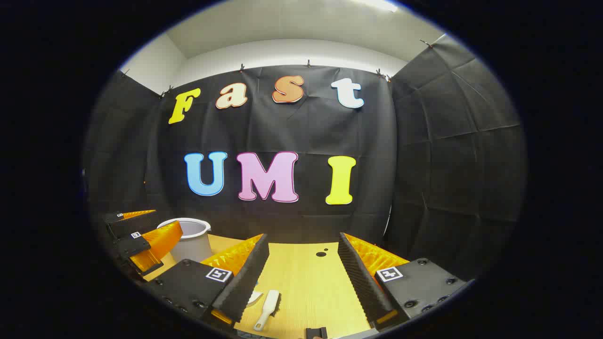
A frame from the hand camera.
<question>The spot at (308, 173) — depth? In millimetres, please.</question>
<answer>824 millimetres</answer>
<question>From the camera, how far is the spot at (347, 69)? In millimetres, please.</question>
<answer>889 millimetres</answer>
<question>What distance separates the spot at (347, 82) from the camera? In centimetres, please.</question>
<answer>86.1 centimetres</answer>
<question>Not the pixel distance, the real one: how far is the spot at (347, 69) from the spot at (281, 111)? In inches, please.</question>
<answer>27.6 inches</answer>
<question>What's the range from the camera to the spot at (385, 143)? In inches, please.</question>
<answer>31.6 inches</answer>
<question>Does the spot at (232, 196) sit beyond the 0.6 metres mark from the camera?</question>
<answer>yes</answer>
